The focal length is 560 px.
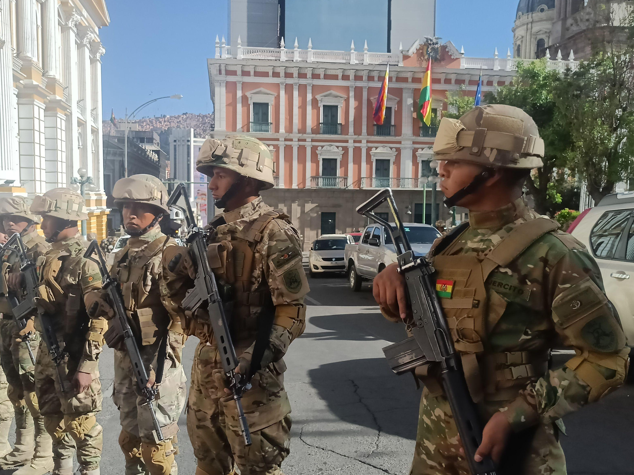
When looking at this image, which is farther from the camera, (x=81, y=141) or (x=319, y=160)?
(x=319, y=160)

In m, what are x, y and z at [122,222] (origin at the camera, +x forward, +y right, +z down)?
(3.35, -1.17, -0.09)

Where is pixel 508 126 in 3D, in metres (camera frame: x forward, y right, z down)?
(1.83, 0.61, -0.35)

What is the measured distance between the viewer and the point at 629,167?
20316mm

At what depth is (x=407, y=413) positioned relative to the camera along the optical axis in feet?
16.5

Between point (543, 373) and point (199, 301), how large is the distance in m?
1.42

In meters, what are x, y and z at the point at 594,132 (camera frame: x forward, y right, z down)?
(19.13, 9.22, -3.48)

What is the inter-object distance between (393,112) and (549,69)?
1256 centimetres

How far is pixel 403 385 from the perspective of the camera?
5.94m

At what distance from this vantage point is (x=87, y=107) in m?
26.8

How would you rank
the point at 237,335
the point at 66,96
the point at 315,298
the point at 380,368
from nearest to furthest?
the point at 237,335, the point at 380,368, the point at 315,298, the point at 66,96

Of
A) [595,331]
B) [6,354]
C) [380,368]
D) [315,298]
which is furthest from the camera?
[315,298]

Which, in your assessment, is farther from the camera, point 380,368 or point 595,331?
point 380,368

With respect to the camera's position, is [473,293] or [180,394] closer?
[473,293]

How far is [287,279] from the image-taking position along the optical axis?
8.02 feet

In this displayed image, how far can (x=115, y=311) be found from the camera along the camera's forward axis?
3.11 meters

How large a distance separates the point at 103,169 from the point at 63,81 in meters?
18.6

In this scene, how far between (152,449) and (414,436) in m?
2.24

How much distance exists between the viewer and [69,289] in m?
3.48

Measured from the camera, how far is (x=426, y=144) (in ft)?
126

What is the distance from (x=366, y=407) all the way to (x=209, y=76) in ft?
119

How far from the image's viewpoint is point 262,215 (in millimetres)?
2635

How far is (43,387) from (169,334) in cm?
102
